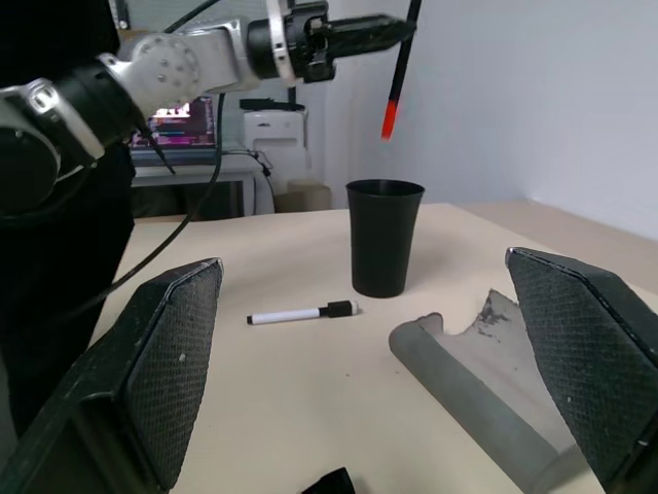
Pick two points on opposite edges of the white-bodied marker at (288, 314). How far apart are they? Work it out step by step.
Real size ~ 11.0 cm
Edges: (247, 319), (358, 307)
Apparent size = sqrt((358 - 247)**2 + (319 - 307)**2) = 112 px
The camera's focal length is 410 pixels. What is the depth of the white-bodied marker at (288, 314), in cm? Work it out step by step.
Depth = focal length * real size / apparent size = 410 * 11.0 / 112 = 40.3 cm
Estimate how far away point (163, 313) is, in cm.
6.8
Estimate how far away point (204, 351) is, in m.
0.09
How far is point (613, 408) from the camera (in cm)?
6.4
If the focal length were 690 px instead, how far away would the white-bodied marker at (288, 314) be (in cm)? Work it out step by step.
Depth = focal length * real size / apparent size = 690 * 11.0 / 112 = 67.8 cm
